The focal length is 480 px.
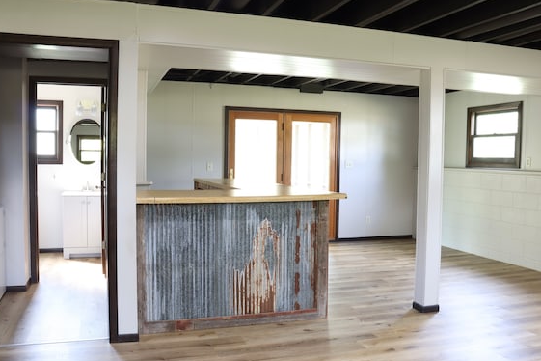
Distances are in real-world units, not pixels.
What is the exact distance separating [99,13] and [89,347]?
7.15 ft

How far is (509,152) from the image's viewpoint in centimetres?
621

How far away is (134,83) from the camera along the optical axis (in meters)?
3.20

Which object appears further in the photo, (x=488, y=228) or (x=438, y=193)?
(x=488, y=228)

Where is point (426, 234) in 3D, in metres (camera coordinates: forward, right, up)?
(4.02, 1.30, -0.44)

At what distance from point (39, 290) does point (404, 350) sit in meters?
3.30

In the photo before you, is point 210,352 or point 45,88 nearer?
point 210,352

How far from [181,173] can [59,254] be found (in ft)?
6.14

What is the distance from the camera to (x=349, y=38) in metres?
3.77

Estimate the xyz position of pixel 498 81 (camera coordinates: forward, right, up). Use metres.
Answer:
(4.57, 2.14, 0.93)

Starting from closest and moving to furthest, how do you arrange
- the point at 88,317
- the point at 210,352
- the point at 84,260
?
the point at 210,352, the point at 88,317, the point at 84,260

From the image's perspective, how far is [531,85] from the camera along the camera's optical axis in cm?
477

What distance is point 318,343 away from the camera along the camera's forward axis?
130 inches

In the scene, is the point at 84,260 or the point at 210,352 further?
the point at 84,260

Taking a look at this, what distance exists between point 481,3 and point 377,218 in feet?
14.6

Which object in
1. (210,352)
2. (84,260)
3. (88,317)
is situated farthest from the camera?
(84,260)

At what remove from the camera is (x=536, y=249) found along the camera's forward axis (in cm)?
568

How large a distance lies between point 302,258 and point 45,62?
3.07 metres

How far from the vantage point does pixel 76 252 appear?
232 inches

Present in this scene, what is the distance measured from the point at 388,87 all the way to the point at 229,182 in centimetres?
311

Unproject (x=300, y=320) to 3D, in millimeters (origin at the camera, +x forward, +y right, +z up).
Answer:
(3755, 233, -1096)

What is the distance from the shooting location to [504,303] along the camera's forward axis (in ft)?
14.2

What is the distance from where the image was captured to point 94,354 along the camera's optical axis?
3026 mm
